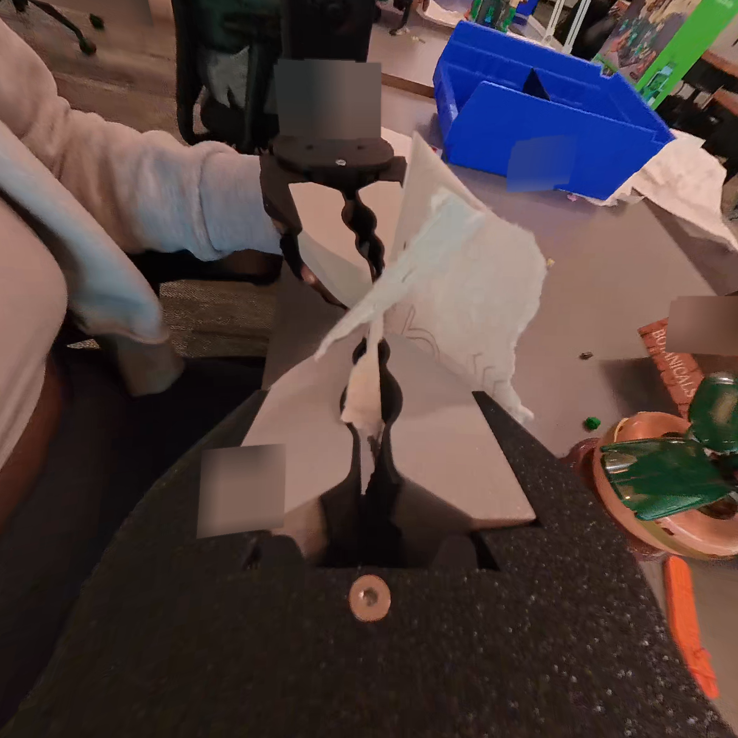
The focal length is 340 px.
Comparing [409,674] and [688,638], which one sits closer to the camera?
[409,674]

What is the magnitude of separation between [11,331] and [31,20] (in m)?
2.954

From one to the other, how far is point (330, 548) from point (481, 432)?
0.152 meters

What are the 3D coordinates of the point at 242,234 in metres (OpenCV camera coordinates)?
(-0.101, -0.108, 0.272)

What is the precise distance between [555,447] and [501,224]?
242 mm

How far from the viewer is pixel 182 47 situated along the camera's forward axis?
0.748m

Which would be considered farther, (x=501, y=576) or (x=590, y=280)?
(x=590, y=280)

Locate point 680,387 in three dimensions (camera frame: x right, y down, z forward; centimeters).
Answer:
(25.3, 1.5, 27.5)

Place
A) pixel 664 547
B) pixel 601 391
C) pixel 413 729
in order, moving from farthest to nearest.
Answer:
pixel 601 391
pixel 664 547
pixel 413 729

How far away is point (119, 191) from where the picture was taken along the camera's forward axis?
0.258 m

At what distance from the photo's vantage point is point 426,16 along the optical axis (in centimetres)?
81.7

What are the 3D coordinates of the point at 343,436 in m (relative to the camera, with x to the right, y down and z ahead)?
(-0.006, 0.016, 0.081)

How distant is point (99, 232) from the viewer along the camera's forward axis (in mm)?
224

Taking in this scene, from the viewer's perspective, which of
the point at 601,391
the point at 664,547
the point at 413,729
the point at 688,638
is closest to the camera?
the point at 413,729

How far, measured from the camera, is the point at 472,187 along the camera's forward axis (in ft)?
1.500

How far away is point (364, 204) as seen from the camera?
0.178 m

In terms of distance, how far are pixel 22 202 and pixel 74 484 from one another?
18.1 cm

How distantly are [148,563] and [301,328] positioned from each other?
0.741 feet

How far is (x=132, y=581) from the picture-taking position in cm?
5.6

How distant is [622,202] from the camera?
1.784 feet

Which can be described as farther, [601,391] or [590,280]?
[590,280]

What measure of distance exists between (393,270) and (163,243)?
0.268m

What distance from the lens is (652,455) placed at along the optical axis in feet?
0.489
